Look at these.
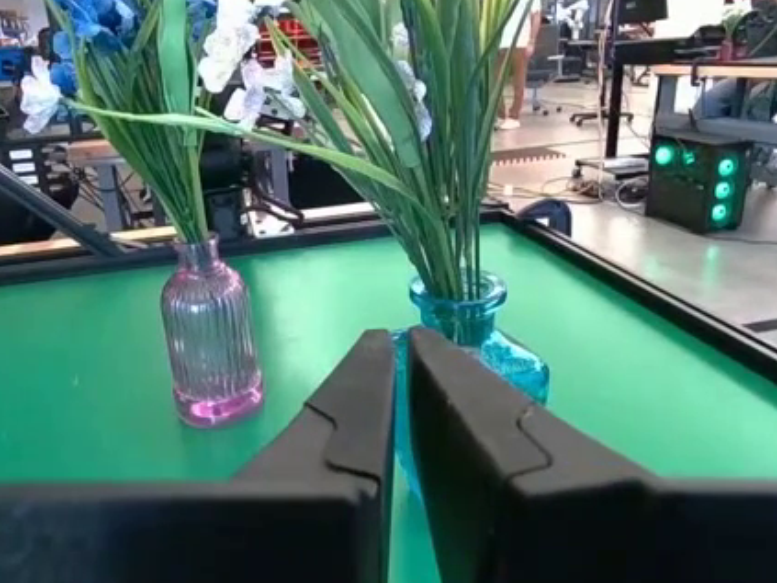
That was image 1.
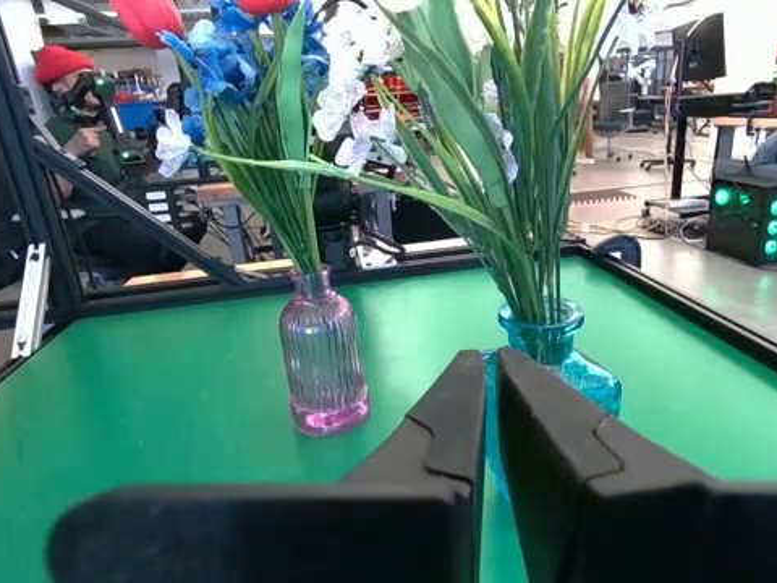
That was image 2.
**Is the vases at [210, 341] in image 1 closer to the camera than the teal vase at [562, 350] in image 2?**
No

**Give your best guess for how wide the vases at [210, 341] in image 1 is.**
0.055 m

